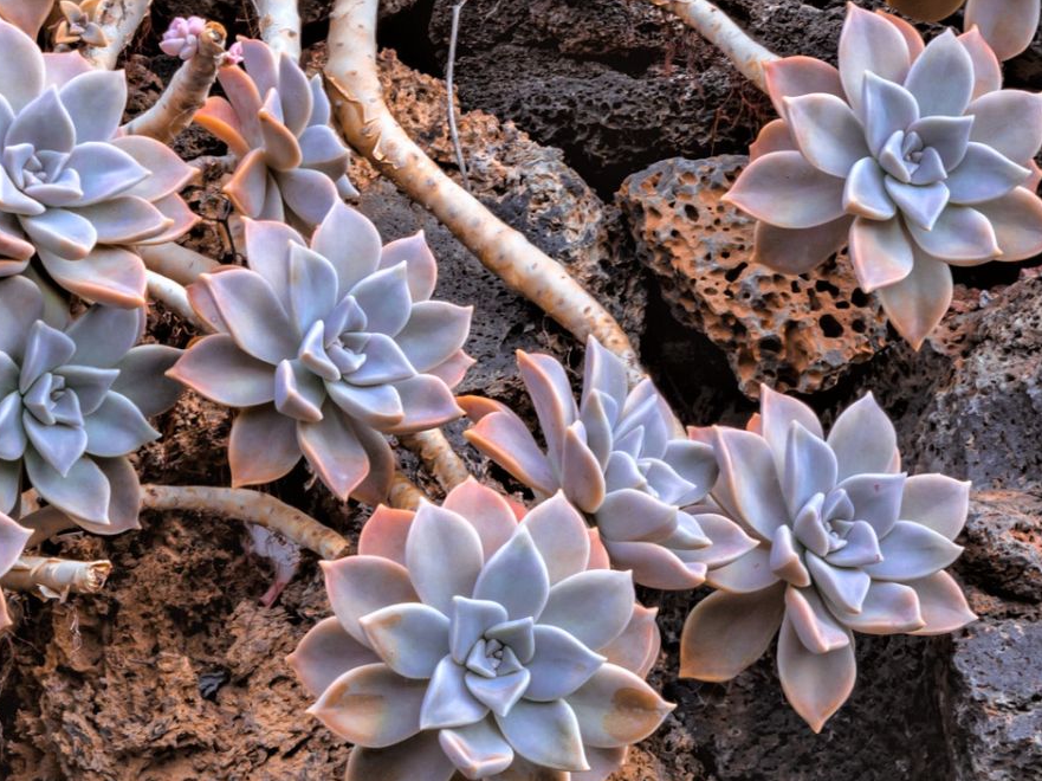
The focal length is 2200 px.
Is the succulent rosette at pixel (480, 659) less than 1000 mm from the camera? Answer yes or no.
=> Yes.
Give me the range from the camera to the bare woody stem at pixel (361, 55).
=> Approximately 686 mm.
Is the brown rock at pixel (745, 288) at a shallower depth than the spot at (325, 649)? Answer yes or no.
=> No.
